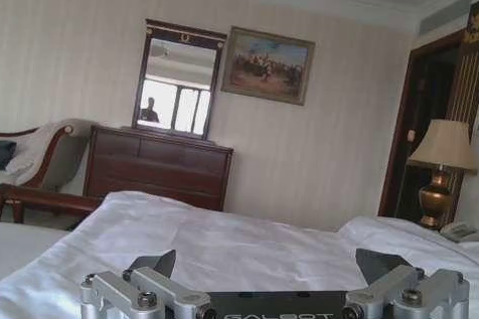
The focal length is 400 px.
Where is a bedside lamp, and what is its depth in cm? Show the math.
Pixel: (446, 148)
Edge pixels: (419, 202), (467, 124)
Apparent size = √((467 - 419)² + (202 - 124)²) = 92 px
Actual size ≈ 58.6 cm
Distance = focal length × actual size / apparent size = 400 × 58.6 / 92 = 254.8 cm
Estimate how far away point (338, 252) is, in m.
1.484
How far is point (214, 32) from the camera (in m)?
3.599
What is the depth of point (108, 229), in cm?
124.4
